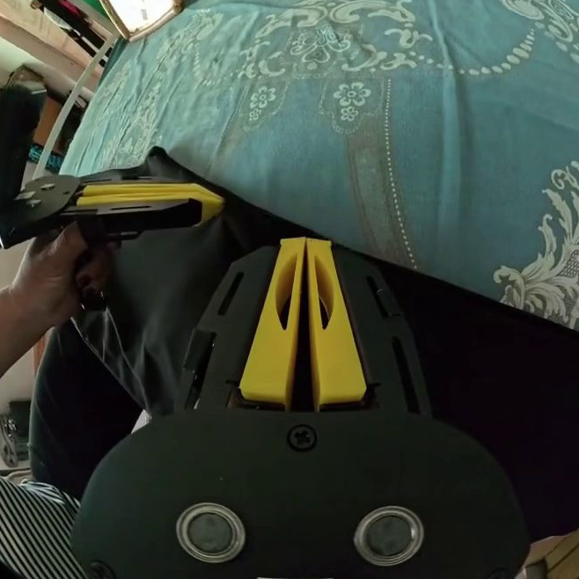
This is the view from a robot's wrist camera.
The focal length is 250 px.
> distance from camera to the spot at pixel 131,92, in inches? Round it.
22 inches
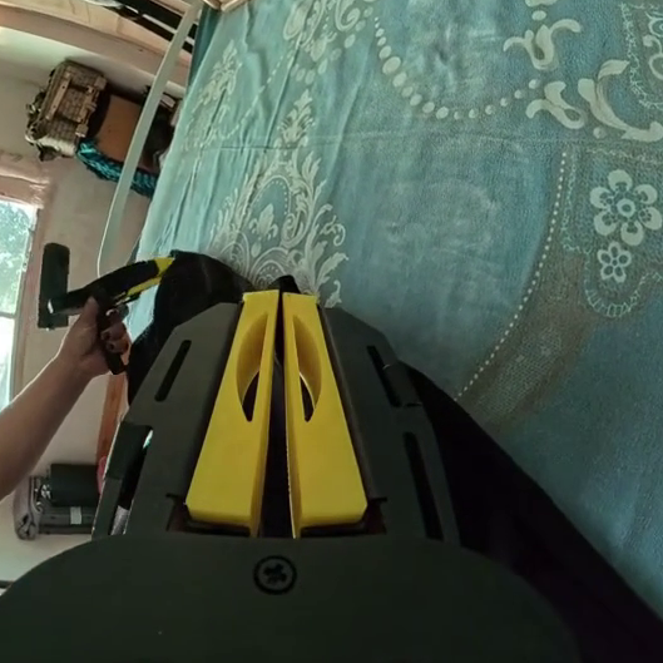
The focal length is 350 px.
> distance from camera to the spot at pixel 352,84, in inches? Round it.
14 inches
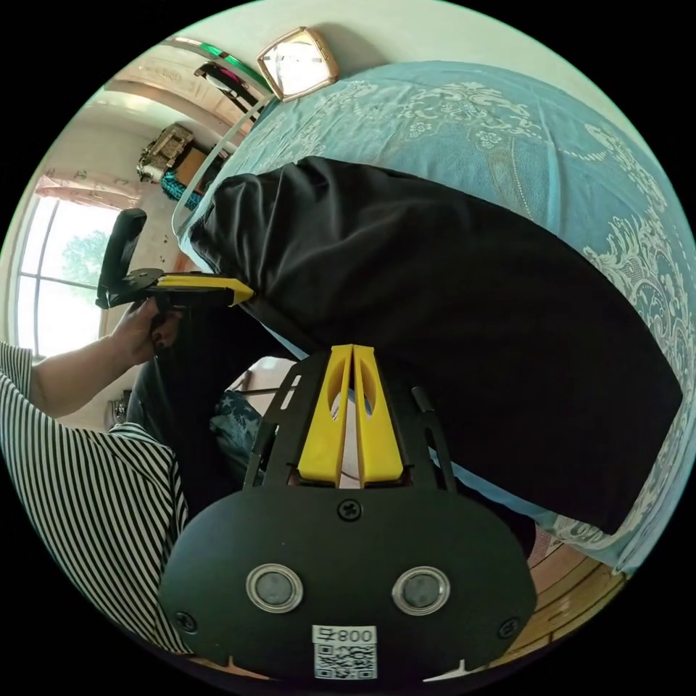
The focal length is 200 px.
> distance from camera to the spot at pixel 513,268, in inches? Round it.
6 inches
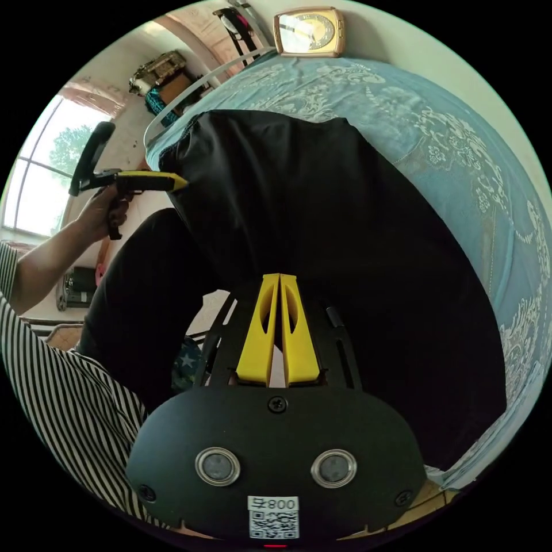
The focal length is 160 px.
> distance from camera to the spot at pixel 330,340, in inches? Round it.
3 inches
